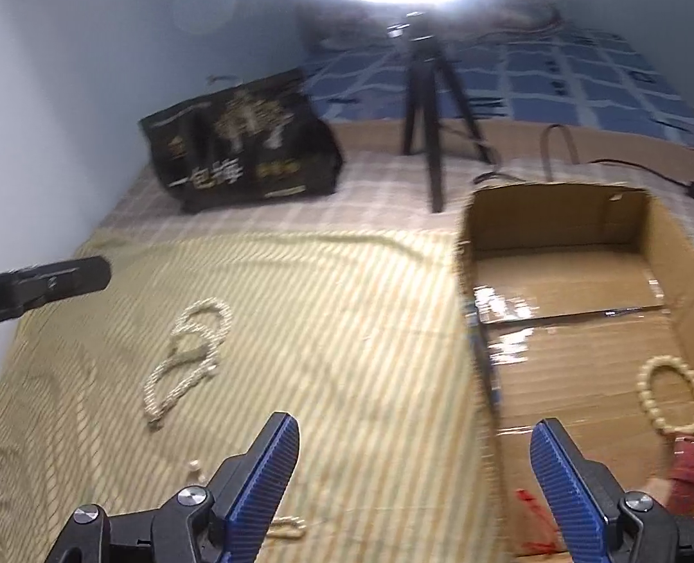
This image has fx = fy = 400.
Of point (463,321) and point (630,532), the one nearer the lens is point (630,532).
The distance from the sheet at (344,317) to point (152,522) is 26 cm.
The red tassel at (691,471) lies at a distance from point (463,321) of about 19 cm.
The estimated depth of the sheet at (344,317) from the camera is 32 cm.
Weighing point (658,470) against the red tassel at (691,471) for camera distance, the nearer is the red tassel at (691,471).
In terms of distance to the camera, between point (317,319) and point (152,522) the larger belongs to point (317,319).
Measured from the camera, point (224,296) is 37 cm away.
